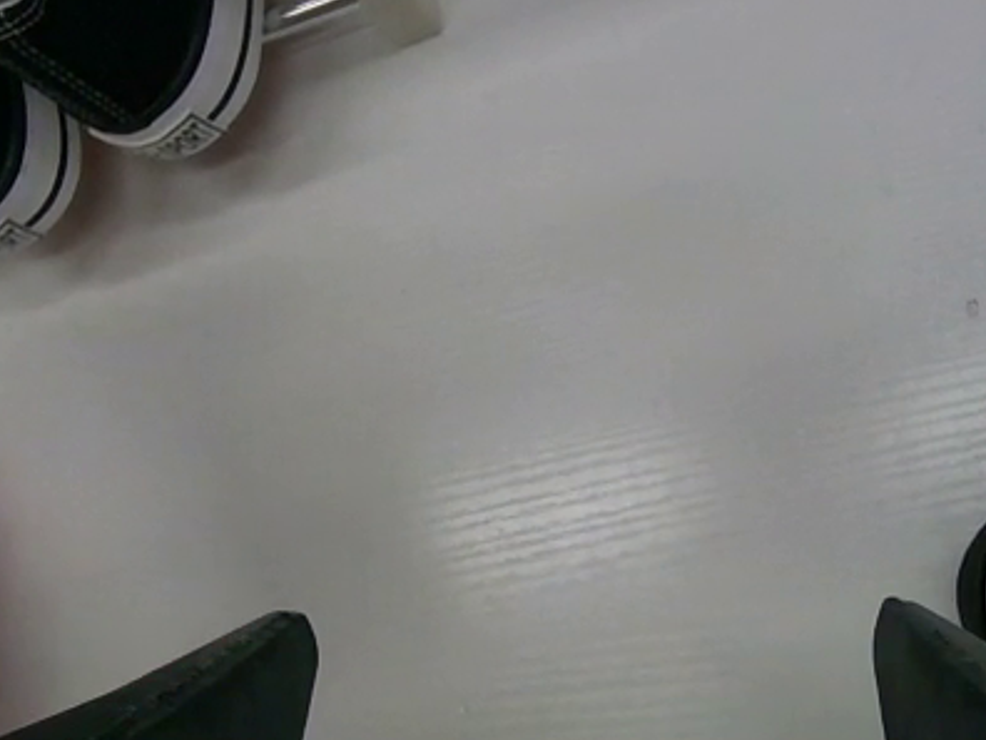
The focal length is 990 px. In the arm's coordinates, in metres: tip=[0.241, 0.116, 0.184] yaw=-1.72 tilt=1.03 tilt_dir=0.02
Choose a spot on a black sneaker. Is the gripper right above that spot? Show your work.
Black sneaker: at (125, 11)
Spot straight below the gripper: (747, 632)
Error right in the picture ≈ -0.162 m
Error up in the picture ≈ 0.179 m
Picture right, in the arm's axes = (cos(yaw), sin(yaw)) = (cos(-1.72), sin(-1.72)) = (-0.149, -0.989)
Picture up, in the arm's axes = (-sin(yaw), cos(yaw)) = (0.989, -0.149)
Move = error right × picture right + error up × picture up = -0.162 × (-0.149, -0.989) + 0.179 × (0.989, -0.149) = (0.201, 0.134) m
Target = tip + move = (0.241, 0.116) + (0.201, 0.134) = (0.442, 0.250) m
Length of the move = √(0.201² + 0.134²) = 0.242 m
Lined up (within 0.02 m)? 0.242 ≥ 0.02, so no
